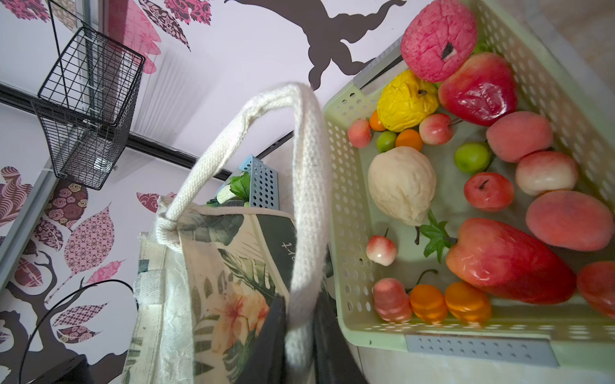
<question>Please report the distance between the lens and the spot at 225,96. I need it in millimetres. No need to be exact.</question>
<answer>approximately 525 millimeters</answer>
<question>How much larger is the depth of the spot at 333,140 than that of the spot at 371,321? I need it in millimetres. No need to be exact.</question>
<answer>approximately 98 millimeters</answer>
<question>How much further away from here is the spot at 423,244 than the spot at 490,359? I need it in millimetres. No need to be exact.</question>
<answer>approximately 114 millimeters</answer>
